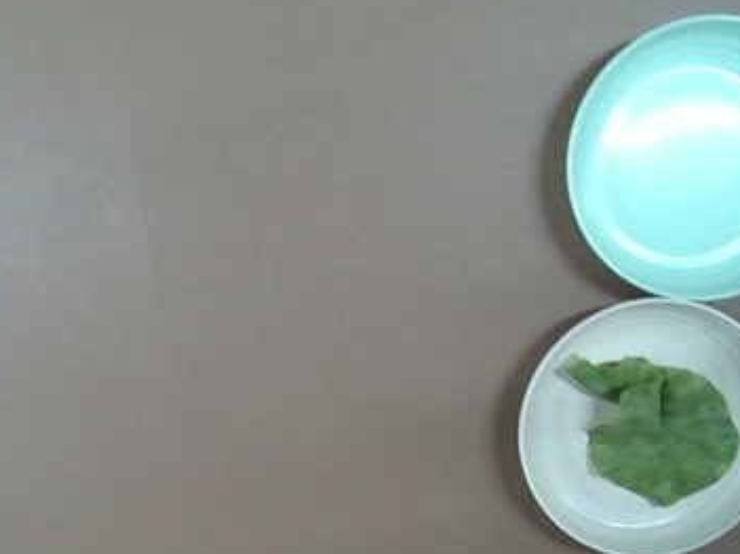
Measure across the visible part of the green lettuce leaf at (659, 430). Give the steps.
True size ≈ 11.7 cm
Edges: (640, 356), (678, 499)
Size in pixels = √((678 − 640)² + (499 − 356)²) = 148 px
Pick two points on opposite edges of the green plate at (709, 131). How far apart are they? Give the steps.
True size ≈ 19.8 cm
Edges: (708, 15), (708, 298)
Size in pixels = 298 − 15 = 283 px
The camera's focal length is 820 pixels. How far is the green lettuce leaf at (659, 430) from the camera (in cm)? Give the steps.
Depth = focal length × true size ÷ size in pixels = 820 × 11.7 ÷ 148 = 64.8 cm
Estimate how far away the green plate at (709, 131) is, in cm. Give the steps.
Depth = focal length × true size ÷ size in pixels = 820 × 19.8 ÷ 283 = 57.4 cm
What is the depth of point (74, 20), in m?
0.592
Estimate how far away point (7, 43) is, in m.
0.595
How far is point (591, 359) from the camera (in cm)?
61.7
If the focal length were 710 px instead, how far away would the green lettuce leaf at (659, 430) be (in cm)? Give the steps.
Depth = focal length × true size ÷ size in pixels = 710 × 11.7 ÷ 148 = 56.1 cm
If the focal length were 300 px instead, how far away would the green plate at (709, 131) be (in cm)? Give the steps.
Depth = focal length × true size ÷ size in pixels = 300 × 19.8 ÷ 283 = 21.0 cm
